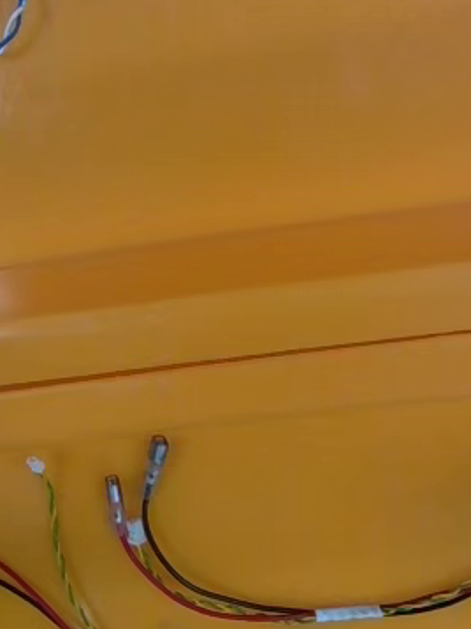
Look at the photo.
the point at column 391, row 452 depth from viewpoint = 23 centimetres
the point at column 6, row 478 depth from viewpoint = 23 centimetres
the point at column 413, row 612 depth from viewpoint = 24 centimetres
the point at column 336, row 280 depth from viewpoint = 15 centimetres
